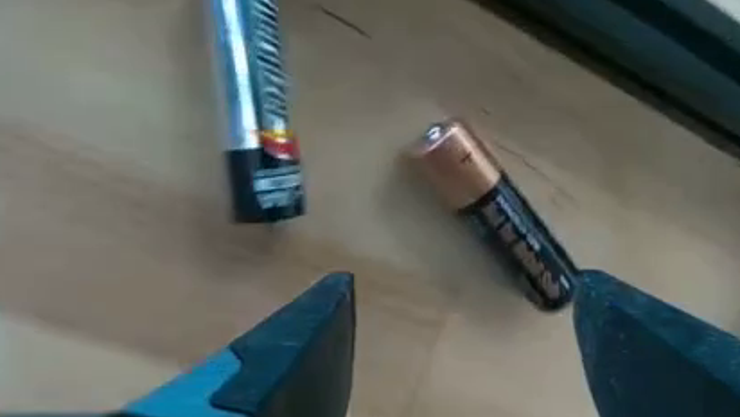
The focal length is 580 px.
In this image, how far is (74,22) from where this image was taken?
0.115 metres

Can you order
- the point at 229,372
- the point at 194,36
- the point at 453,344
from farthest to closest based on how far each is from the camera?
1. the point at 453,344
2. the point at 194,36
3. the point at 229,372

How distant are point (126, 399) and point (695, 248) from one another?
146 millimetres

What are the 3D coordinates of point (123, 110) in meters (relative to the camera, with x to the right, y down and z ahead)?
(-0.049, -0.019, 0.119)

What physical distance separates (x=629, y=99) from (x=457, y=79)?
0.157 ft

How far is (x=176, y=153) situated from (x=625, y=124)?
108mm

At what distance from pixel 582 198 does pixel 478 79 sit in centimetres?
4.1

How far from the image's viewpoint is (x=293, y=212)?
0.392ft

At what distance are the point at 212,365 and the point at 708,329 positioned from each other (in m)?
0.065

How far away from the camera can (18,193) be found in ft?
0.382

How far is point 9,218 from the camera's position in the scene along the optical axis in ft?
0.382

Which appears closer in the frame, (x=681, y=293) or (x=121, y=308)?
(x=121, y=308)

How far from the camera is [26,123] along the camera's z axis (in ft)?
0.378

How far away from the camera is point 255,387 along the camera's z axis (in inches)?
2.56

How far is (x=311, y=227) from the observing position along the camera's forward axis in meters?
0.130

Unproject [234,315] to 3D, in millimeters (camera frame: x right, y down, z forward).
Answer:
(-29, 23, 128)

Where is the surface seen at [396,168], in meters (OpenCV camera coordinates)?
(0.006, -0.009, 0.132)

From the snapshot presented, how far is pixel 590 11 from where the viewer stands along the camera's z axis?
0.408 feet

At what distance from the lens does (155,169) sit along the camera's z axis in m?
0.121

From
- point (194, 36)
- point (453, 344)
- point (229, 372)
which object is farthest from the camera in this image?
point (453, 344)

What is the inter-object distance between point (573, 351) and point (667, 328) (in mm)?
76
